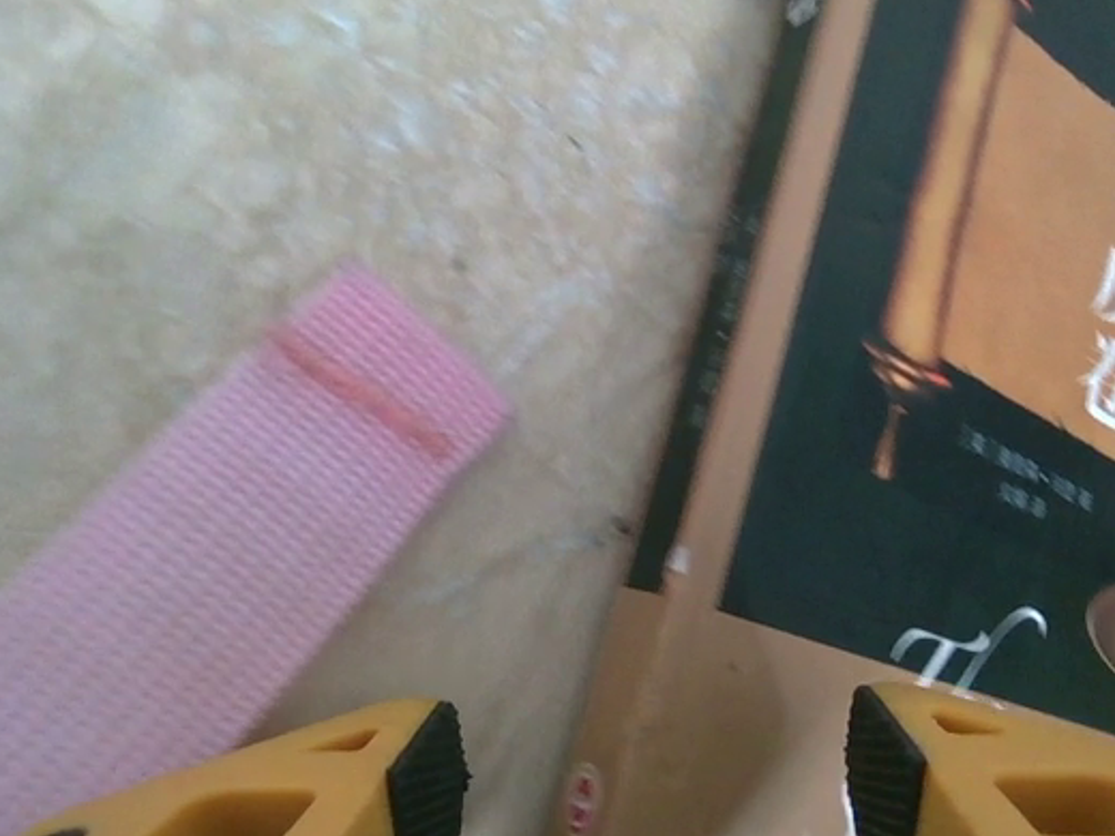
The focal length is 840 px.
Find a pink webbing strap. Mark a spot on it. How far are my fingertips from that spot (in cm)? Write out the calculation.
Where the fingertips would meet: pixel (646, 723), depth: about 9.4 cm
Pink webbing strap: pixel (200, 556), depth: about 8.5 cm
Ahead = object depth - fingertip depth = 8.5 - 9.4 = -0.9 cm
Right of the fingertips: about -4.6 cm
Down from the fingertips: about -2.0 cm
Straight-line distance = sqrt(ahead^2 + right^2 + down^2) = sqrt((-0.9)^2 + (-4.6)^2 + (-2.0)^2) = 5.1 cm
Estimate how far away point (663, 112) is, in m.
0.117
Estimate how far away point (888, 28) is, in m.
0.119
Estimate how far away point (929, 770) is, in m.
0.070
